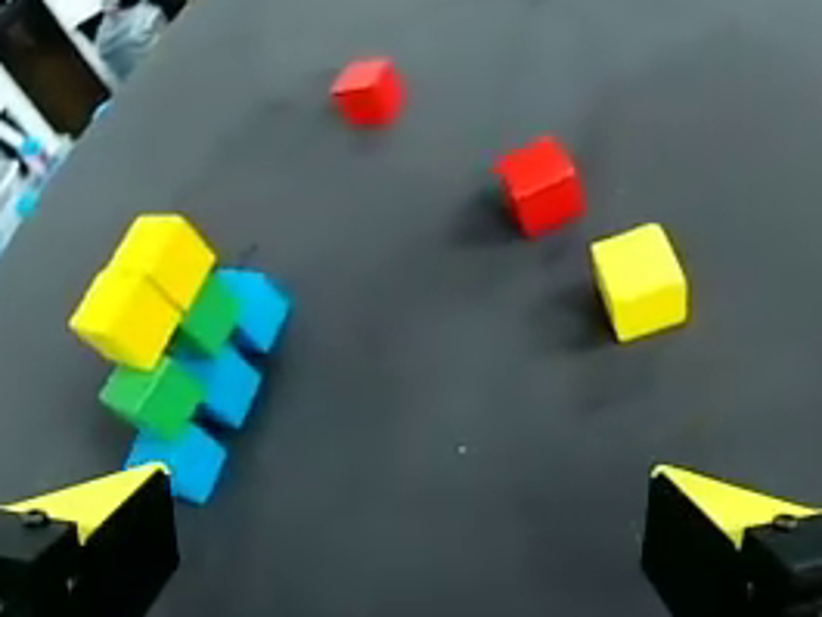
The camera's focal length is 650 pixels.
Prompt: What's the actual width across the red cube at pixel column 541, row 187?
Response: I'd estimate 3.6 centimetres.

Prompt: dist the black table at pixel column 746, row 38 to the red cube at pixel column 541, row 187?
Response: Best guess: 18.5 centimetres.

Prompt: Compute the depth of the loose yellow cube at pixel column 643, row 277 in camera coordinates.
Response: 23.9 centimetres, roughly.

